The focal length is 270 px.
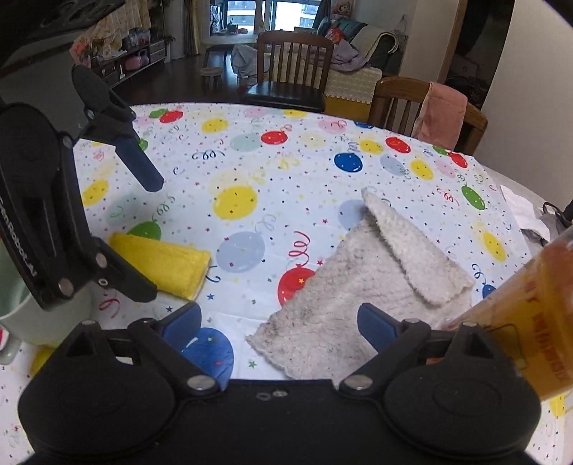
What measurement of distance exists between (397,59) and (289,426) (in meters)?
1.998

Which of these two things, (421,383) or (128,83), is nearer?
(421,383)

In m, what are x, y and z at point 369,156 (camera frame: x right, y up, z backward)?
(0.120, 0.120, -0.339)

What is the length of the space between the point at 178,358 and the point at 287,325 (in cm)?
12.3

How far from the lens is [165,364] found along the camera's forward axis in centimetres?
6.1

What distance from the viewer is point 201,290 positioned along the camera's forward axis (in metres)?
0.198

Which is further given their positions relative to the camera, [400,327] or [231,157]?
[231,157]

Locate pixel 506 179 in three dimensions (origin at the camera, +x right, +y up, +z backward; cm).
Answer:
(45.2, 13.0, -38.0)

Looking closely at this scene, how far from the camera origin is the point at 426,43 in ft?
3.918

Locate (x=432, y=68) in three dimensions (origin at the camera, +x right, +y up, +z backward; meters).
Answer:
(1.047, 1.220, -1.323)

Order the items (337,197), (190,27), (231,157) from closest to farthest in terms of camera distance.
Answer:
(337,197)
(231,157)
(190,27)

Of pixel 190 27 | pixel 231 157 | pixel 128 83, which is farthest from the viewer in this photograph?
pixel 190 27

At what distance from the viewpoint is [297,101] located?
3.994 feet

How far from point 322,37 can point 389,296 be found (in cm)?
158.1

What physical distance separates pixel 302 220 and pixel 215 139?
0.183m

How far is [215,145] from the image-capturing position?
328 mm

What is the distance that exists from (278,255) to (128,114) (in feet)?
0.552

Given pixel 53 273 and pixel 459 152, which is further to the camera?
pixel 459 152

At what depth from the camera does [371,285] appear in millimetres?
202

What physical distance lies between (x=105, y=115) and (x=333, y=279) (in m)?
0.206

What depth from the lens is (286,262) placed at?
22.2 centimetres

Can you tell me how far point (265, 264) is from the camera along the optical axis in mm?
219

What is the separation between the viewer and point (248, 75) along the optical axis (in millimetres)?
1987
